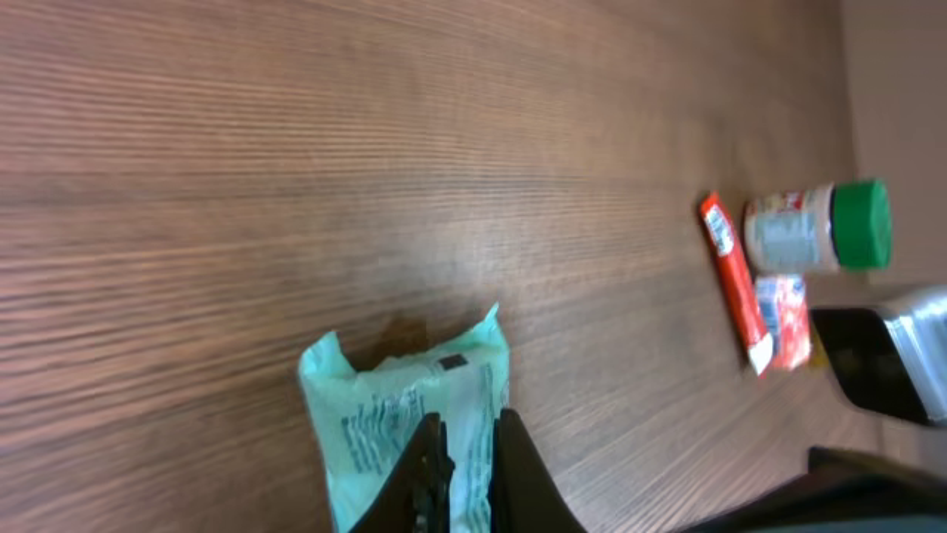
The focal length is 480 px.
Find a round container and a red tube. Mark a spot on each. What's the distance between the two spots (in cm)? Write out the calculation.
Round container: pixel (817, 230), depth ~ 34.7 cm
Red tube: pixel (718, 222), depth ~ 32.8 cm
Difference across the image ~ 8.2 cm
Depth difference = 34.7 - 32.8 = 1.9 cm
Total distance = sqrt(difference across the image**2 + depth difference**2) = sqrt(8.2**2 + 1.9**2) = 8.4 cm
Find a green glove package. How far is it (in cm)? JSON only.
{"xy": [370, 406], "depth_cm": 12.6}
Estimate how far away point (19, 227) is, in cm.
10.8
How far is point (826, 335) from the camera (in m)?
0.183
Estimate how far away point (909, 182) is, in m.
0.643
